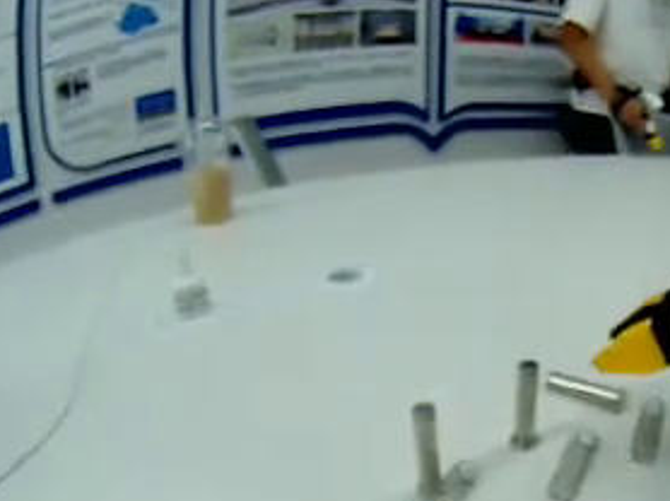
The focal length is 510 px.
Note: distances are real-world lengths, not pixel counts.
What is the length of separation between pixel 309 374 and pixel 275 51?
6.482 feet

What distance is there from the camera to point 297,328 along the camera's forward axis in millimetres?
474

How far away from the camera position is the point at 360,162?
237.6cm

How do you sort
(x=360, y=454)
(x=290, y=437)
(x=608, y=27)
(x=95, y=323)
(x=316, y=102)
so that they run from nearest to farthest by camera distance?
(x=360, y=454) < (x=290, y=437) < (x=95, y=323) < (x=608, y=27) < (x=316, y=102)

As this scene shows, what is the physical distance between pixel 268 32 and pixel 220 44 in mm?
207

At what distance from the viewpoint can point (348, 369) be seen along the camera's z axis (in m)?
0.40

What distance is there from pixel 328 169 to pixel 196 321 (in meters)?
1.88

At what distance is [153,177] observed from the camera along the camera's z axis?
2150mm

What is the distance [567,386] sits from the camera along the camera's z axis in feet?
1.06

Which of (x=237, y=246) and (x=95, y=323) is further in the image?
(x=237, y=246)

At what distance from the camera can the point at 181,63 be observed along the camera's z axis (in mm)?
2022

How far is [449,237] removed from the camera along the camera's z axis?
2.227 feet

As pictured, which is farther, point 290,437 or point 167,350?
point 167,350

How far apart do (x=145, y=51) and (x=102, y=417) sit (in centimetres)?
196.3

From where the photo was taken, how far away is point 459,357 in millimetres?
388

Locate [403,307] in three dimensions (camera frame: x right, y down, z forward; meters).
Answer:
(0.066, 0.055, 0.489)

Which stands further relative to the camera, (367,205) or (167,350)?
(367,205)

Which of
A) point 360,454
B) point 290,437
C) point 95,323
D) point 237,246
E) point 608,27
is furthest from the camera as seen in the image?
point 608,27

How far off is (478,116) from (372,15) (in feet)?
2.44

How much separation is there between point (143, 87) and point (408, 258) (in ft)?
6.00

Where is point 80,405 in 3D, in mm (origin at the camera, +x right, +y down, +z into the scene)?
(-236, 118, 404)

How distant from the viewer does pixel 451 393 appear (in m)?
0.35

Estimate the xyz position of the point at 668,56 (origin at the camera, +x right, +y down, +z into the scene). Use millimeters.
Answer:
(1050, -734, 1399)
